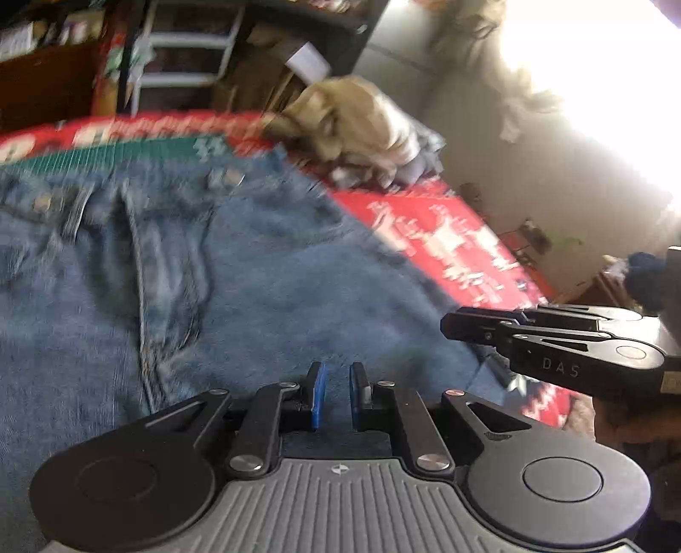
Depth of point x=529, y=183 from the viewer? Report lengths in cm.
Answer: 114.3
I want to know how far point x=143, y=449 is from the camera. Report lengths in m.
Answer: 0.056
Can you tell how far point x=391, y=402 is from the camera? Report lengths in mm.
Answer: 96
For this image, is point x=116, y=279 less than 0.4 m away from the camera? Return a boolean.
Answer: true
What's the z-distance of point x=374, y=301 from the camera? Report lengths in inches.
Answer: 9.5
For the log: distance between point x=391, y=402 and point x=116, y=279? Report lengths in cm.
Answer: 17.4
